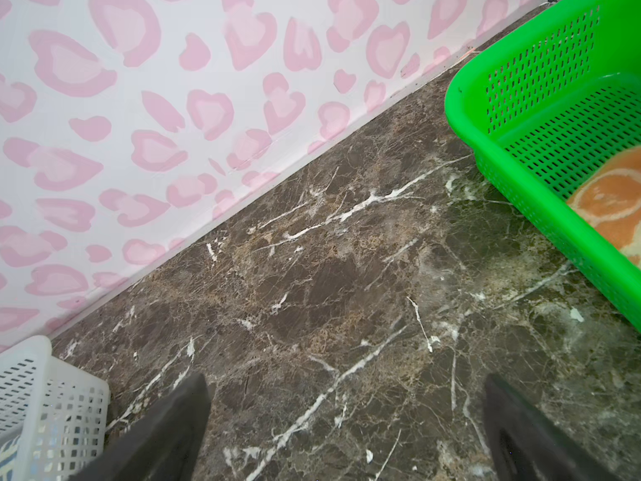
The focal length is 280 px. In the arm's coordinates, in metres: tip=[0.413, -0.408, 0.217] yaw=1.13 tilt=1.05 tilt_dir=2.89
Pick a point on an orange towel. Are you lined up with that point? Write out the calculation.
Orange towel: pixel (616, 209)
Spot straight below the gripper: (408, 407)
Gap right in the image ≈ 0.179 m
Gap up in the image ≈ 0.115 m
Image right, in the arm's axes = (cos(yaw), sin(yaw)) = (cos(1.13), sin(1.13)) = (0.427, 0.904)
Image up, in the arm's axes = (-sin(yaw), cos(yaw)) = (-0.904, 0.427)
Move = gap right × image right + gap up × image up = 0.179 × (0.427, 0.904) + 0.115 × (-0.904, 0.427) = (-0.028, 0.211) m
New position = tip + move = (0.413, -0.408) + (-0.028, 0.211) = (0.385, -0.197) m
Length of the move = √((-0.028)² + 0.211²) = 0.213 m
Lined up (within 0.02 m)? 0.213 ≥ 0.02, so no
